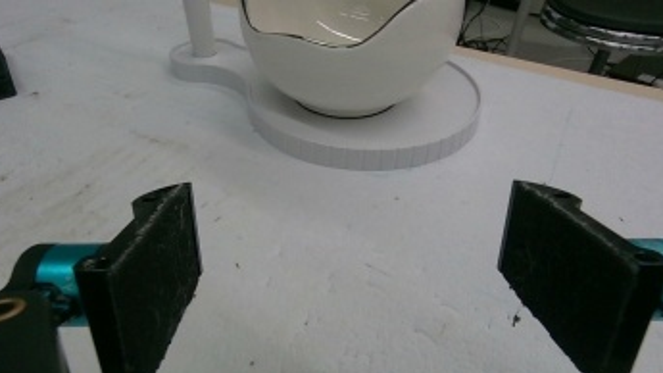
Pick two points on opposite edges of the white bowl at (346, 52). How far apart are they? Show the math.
Physical size ≈ 11.2 cm
Edges: (252, 58), (444, 58)
Size in pixels = 444 − 252 = 192 px
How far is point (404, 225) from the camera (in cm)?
22.0
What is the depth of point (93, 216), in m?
0.23
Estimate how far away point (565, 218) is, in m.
0.09
